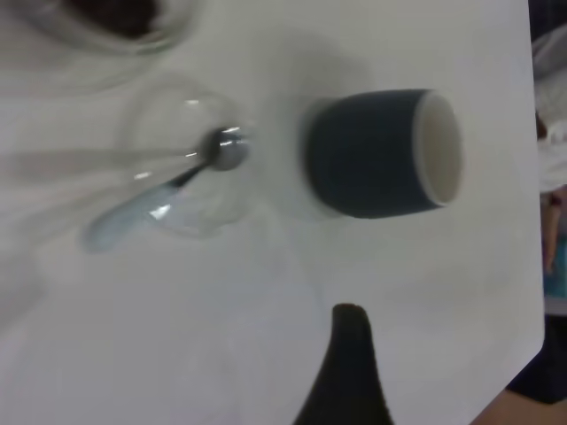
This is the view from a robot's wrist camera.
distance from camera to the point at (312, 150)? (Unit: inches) 16.1 inches
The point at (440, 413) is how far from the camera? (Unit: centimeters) 57.1 centimeters
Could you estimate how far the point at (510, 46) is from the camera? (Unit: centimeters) 78.1 centimeters
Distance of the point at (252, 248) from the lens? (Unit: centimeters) 35.5 centimeters
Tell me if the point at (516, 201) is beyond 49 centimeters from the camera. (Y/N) Y
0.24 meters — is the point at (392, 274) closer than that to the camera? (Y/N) N
